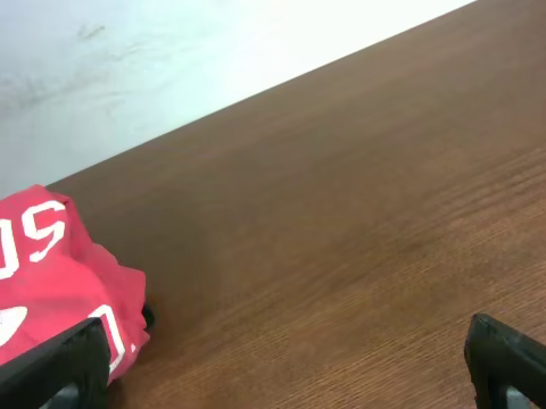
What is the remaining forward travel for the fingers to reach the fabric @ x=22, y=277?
About 12.4 centimetres.

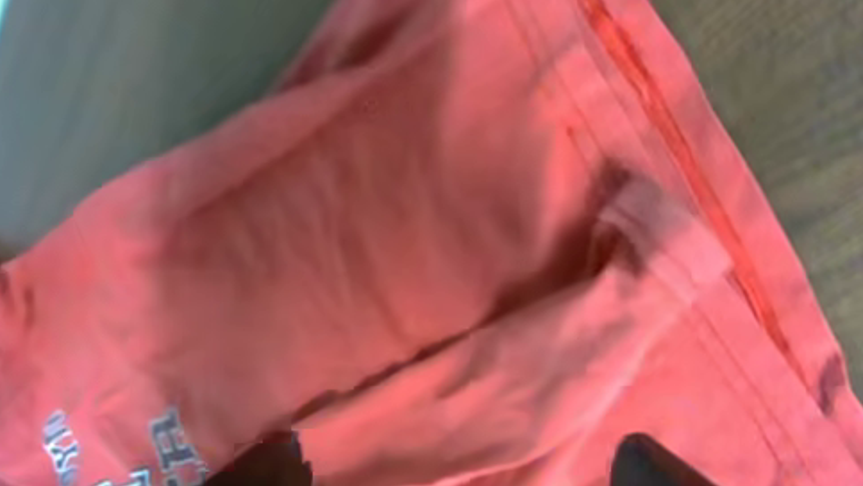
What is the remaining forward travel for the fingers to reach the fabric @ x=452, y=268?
About 14.0 centimetres.

